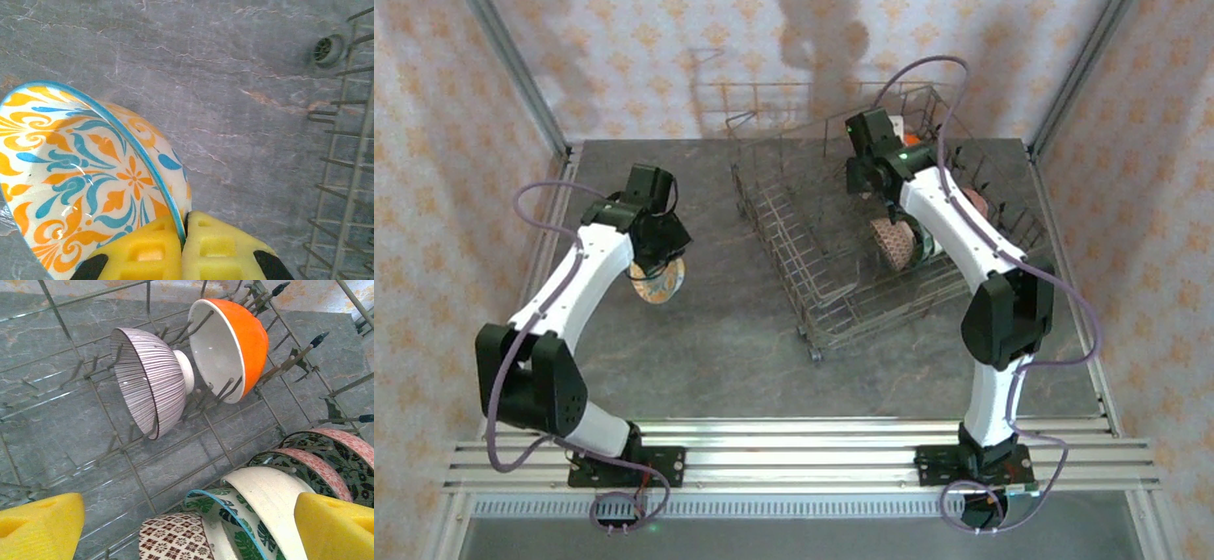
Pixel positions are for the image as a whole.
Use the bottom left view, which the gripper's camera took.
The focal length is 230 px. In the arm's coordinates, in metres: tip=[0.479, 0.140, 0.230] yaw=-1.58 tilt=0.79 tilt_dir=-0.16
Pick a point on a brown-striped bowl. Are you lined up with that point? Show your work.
Brown-striped bowl: pixel (148, 379)
Spot straight below the gripper: (165, 497)
Error right in the picture ~ -0.023 m
Error up in the picture ~ 0.089 m
Picture right, in the arm's axes = (cos(yaw), sin(yaw)) = (cos(-1.58), sin(-1.58)) = (-0.009, -1.000)
Picture up, in the arm's axes = (-sin(yaw), cos(yaw)) = (1.000, -0.009)
Move = error right * picture right + error up * picture up = -0.023 * (-0.009, -1.000) + 0.089 * (1.000, -0.009) = (0.089, 0.022) m
Goal = tip + move = (0.479, 0.140) + (0.089, 0.022) = (0.568, 0.162) m
Distance to move = sqrt(0.089**2 + 0.022**2) = 0.092 m
Lined up (within 0.02 m)? 0.092 >= 0.02, so no
